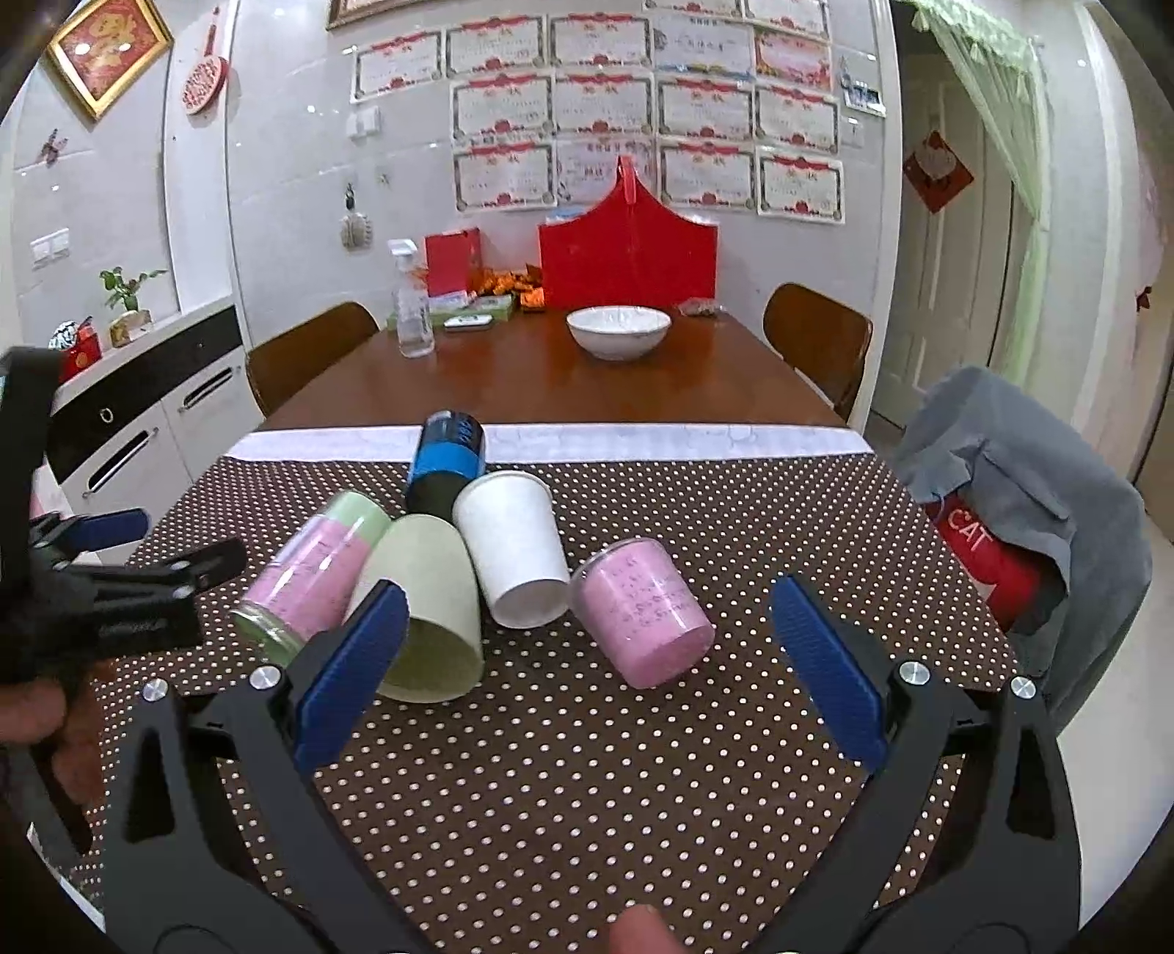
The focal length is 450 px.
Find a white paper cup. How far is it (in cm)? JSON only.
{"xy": [513, 544], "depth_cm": 26.7}
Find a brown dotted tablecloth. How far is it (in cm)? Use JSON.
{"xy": [557, 770], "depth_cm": 19.1}
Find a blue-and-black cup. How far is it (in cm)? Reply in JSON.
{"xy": [443, 462], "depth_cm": 33.6}
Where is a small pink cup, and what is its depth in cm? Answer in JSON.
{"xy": [646, 616], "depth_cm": 22.0}
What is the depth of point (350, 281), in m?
1.141
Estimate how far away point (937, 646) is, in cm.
22.4
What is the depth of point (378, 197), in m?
1.021
